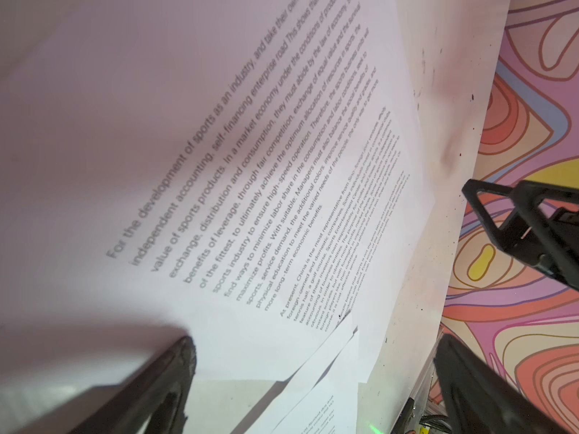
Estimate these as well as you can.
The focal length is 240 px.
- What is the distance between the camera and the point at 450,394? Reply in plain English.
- The estimated depth of the point at 450,394 from the camera is 7.7 centimetres.
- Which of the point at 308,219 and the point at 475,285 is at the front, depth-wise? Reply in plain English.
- Of the point at 308,219 and the point at 475,285, the lower depth value goes to the point at 308,219.
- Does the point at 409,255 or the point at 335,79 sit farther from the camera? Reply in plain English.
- Between the point at 335,79 and the point at 409,255, the one that lies farther from the camera is the point at 409,255.
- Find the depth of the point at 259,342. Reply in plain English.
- The scene depth at the point at 259,342 is 12.9 centimetres.
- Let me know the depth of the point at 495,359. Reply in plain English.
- The scene depth at the point at 495,359 is 53.7 centimetres.
